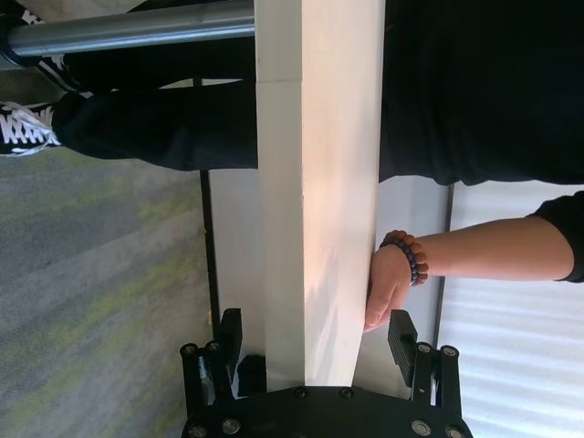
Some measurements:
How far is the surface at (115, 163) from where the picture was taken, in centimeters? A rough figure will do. 107 cm
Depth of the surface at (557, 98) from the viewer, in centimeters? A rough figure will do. 43 cm
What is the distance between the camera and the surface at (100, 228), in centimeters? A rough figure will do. 103 cm
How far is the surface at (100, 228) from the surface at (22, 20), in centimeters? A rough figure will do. 76 cm
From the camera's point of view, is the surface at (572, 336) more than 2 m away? No
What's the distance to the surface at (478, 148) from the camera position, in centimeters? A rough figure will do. 50 cm
